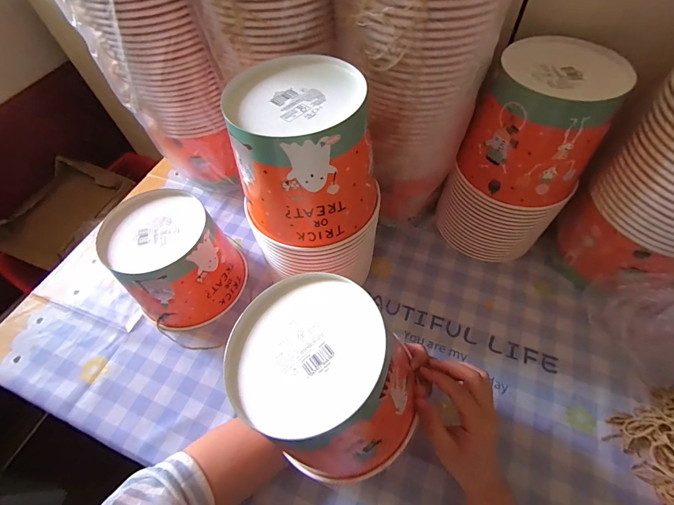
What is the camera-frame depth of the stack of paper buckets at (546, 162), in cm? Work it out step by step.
Edges: (584, 40), (464, 254)
True size across the view ≈ 32.8 cm
Size in pixels = √((584 − 464)² + (254 − 40)²) = 245 px
Focal length ≈ 330 px
Distance from the camera = focal length × true size ÷ size in pixels = 330 × 32.8 ÷ 245 = 44.2 cm
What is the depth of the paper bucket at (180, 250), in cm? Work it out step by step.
Edges: (124, 201), (222, 314)
True size across the view ≈ 20.4 cm
Size in pixels = √((222 − 124)² + (314 − 201)²) = 150 px
Distance from the camera = focal length × true size ÷ size in pixels = 330 × 20.4 ÷ 150 = 44.9 cm
